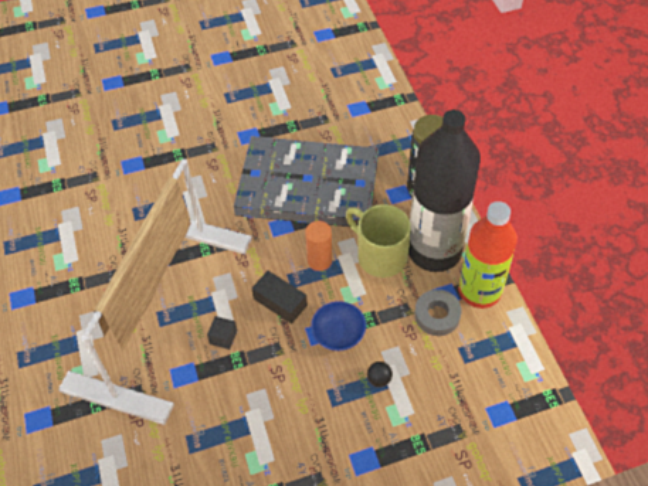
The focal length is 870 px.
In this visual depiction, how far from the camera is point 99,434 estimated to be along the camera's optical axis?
1.216 metres

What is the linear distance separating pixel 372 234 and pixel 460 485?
16.01 inches

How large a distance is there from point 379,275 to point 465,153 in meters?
0.282

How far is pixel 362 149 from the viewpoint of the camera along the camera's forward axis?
1450 mm

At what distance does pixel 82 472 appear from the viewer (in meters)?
1.188

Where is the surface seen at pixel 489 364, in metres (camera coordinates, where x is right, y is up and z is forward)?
(0.240, -0.176, 1.255)

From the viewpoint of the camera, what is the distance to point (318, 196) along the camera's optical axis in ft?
4.586

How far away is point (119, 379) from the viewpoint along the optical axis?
126.0 cm

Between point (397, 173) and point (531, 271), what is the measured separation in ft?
3.343

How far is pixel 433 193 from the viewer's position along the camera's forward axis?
1.181 metres

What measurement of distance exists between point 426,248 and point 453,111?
257 millimetres

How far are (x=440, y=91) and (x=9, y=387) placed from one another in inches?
71.30

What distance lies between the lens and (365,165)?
1.431m

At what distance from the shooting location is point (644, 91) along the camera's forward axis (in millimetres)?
2708

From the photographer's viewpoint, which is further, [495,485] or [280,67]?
[280,67]

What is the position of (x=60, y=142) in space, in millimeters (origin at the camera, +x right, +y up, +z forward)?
(-452, 174, 1505)

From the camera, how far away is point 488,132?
8.615 feet

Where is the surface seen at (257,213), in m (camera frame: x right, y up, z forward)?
(-0.106, 0.048, 1.396)

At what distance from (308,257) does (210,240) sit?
0.526ft
